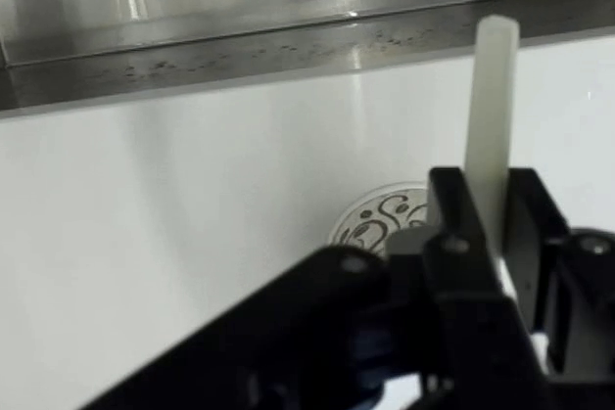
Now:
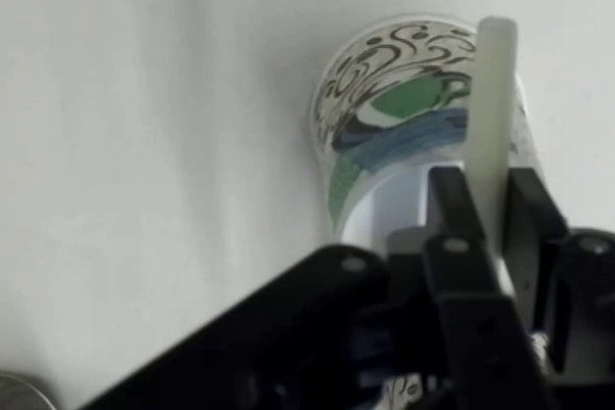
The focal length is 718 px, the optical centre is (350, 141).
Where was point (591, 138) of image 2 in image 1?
hidden
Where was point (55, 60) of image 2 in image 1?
[108, 255]
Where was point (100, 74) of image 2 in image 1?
[146, 262]
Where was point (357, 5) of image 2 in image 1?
[349, 182]
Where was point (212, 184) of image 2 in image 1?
hidden
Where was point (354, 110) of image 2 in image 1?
hidden
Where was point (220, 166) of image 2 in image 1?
hidden
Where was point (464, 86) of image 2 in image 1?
hidden
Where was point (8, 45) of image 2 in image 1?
[69, 249]
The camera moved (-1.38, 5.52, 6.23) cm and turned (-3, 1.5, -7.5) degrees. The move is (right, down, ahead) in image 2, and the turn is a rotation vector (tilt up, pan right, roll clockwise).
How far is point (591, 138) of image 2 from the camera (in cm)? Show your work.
In image 1: hidden, so can't triangulate
Depth by eye: about 30.4 cm
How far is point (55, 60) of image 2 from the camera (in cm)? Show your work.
In image 1: (108, 255)
Lens distortion: small
Without the rotation = (108, 255) rotated by (3, -1.5, 7.5) degrees = (78, 184)
Shift in y = 184 - 60 = 124 px
Pixels from centre = 184 - 141 = 43 px
Depth = (focal length * move down - pixels from centre * move ahead) / shift = (718 * 5.52 - 43 * 6.23) / 124 = (3963.36 - 267.89) / 124 = 3695.47 / 124 = 29.8 cm
